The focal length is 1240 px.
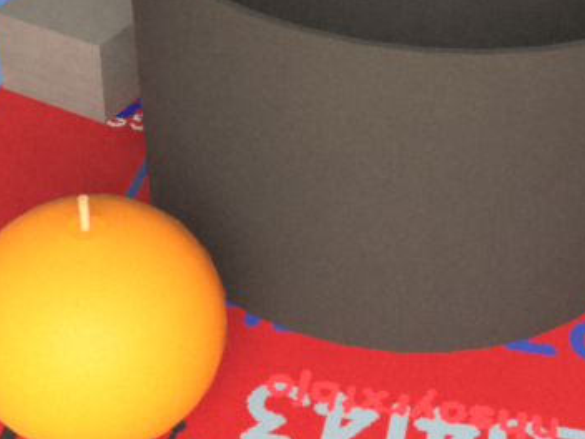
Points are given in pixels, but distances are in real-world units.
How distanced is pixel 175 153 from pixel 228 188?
0.027 metres

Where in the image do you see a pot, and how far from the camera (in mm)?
[442, 142], 352 mm

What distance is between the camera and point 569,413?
38.6 centimetres

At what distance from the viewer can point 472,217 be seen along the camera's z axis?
1.216 feet

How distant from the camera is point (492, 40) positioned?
1.767 ft

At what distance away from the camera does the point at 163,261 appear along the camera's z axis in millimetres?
341

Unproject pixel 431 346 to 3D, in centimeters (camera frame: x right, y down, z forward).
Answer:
(4.6, 4.2, 40.5)

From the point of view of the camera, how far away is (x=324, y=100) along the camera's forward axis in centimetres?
35.1

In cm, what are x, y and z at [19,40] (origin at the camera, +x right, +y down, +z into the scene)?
(-10.9, -7.2, 50.7)

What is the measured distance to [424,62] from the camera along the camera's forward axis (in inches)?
13.21

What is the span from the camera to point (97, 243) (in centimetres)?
33.8

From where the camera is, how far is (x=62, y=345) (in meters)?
0.327
